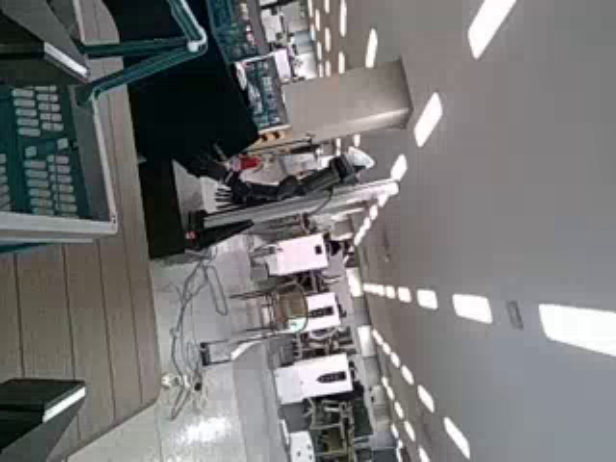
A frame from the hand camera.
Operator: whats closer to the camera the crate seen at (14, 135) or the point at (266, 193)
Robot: crate seen at (14, 135)
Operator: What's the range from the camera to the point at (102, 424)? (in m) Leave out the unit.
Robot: 0.546
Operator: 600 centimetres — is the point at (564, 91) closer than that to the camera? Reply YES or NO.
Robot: YES.
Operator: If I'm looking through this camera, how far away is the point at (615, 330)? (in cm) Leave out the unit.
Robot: 256.2
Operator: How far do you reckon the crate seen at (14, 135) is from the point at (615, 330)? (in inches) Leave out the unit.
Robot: 122.4
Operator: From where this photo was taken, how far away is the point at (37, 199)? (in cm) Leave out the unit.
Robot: 38.3
